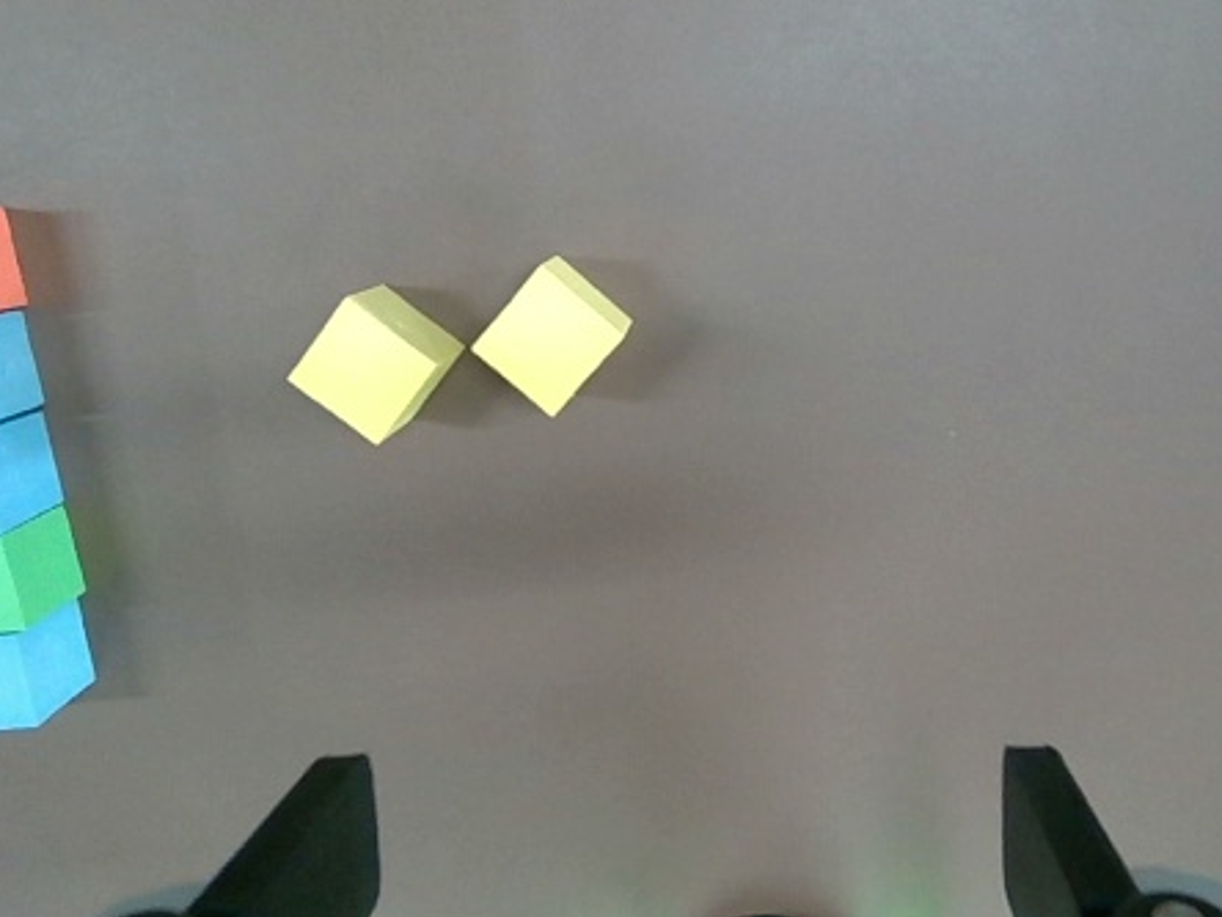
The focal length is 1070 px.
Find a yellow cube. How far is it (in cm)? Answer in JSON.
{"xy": [378, 356], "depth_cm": 59.2}
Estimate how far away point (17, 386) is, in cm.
63.9
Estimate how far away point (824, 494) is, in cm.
67.3
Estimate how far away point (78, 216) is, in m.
0.636
